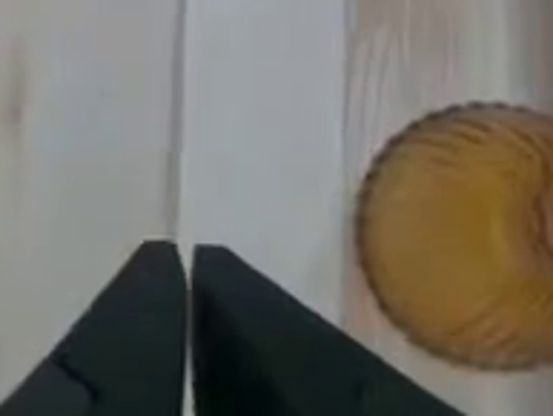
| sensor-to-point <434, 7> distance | 264 mm |
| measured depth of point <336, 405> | 70 mm |
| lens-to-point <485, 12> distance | 265 mm |
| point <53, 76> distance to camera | 252 mm |
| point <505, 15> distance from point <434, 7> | 19 mm |
